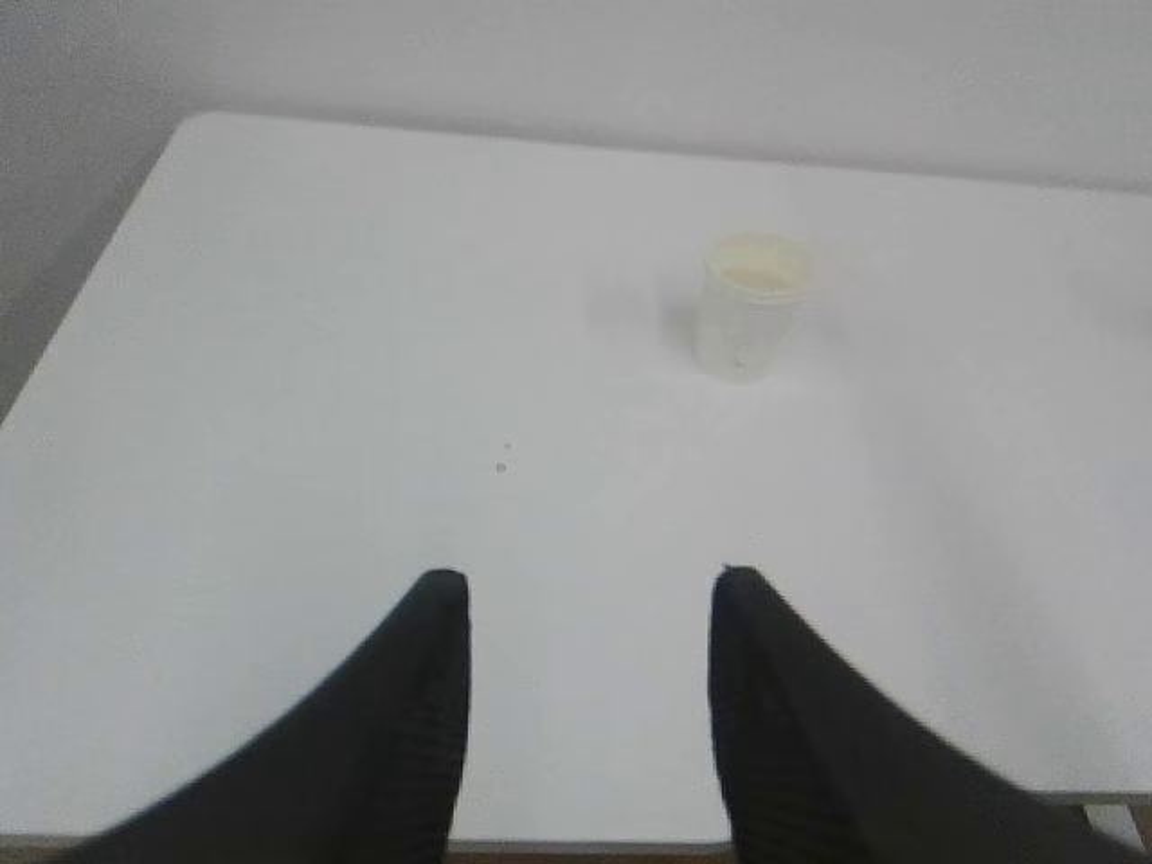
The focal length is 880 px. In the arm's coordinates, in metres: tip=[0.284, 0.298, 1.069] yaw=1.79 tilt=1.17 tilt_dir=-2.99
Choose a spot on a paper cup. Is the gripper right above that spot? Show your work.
Paper cup: at (753, 310)
Spot straight below the gripper: below the picture
Offset right in the picture ~ 0.116 m
Offset up in the picture ~ 0.304 m
Picture right, in the arm's axes = (cos(yaw), sin(yaw)) = (cos(1.79), sin(1.79)) = (-0.217, 0.976)
Picture up, in the arm's axes = (-sin(yaw), cos(yaw)) = (-0.976, -0.217)
Move = offset right * picture right + offset up * picture up = 0.116 * (-0.217, 0.976) + 0.304 * (-0.976, -0.217) = (-0.322, 0.047) m
Target = tip + move = (0.284, 0.298) + (-0.322, 0.047) = (-0.038, 0.345) m
Length of the move = sqrt((-0.322)**2 + 0.047**2) = 0.325 m
Lined up (within 0.02 m)? 0.325 >= 0.02, so no
